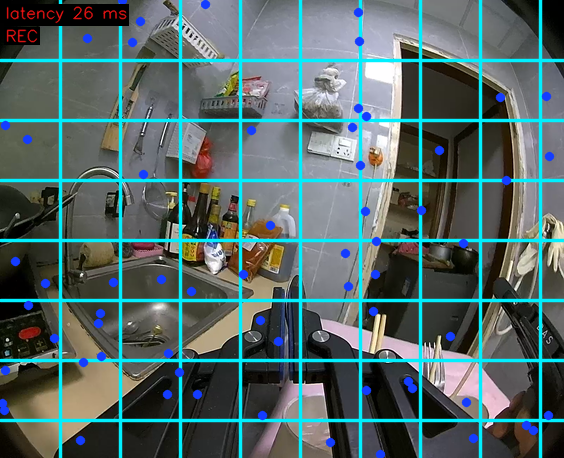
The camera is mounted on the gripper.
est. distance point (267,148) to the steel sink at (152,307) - 70.0 centimeters
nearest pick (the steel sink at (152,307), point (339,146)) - the steel sink at (152,307)
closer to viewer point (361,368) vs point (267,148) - point (361,368)
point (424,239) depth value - 166.3 centimeters
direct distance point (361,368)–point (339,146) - 76.9 centimeters
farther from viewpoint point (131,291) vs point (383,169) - point (383,169)
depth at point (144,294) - 55.0 centimeters
